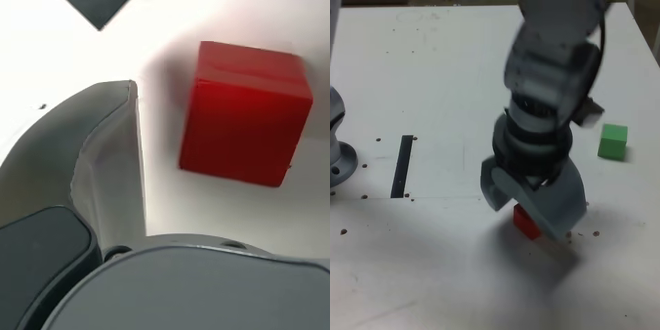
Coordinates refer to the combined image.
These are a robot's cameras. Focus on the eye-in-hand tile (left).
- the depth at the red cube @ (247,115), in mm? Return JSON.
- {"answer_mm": 131}
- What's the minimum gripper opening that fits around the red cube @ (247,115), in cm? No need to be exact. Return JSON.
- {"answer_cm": 4}
